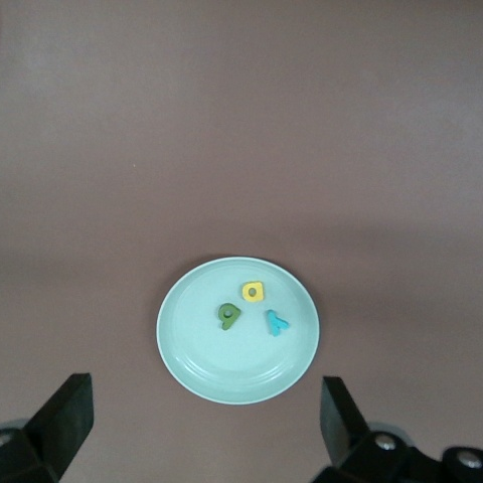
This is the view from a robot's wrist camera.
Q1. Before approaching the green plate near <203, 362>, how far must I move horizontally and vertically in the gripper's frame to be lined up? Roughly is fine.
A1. 3 centimetres to the left, 13 centimetres down

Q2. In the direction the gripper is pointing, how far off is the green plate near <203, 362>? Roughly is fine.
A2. 33 centimetres

